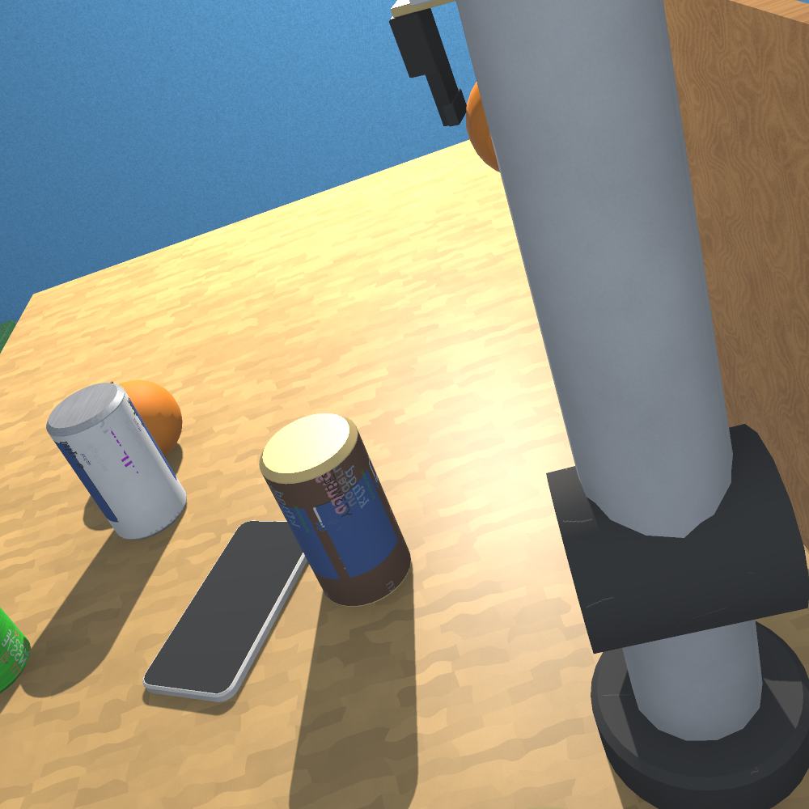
Operator: If I'm looking through this camera, how far away is the can at x=117, y=460? Tell me briefly.
Robot: Maybe 67.2 cm.
Operator: Pixel x=34, y=138 and the phone at x=229, y=615: which is further from the camera? Tell me briefly.
Robot: Pixel x=34, y=138, by depth.
Operator: Based on this photo, what's the distance between the phone at x=229, y=615 and the can at x=117, y=460? Tell me briefly.
Robot: Estimated: 16.3 cm.
Operator: At what distance from the camera does pixel x=729, y=593 appear? Tell me briefly.
Robot: 32.8 cm from the camera.
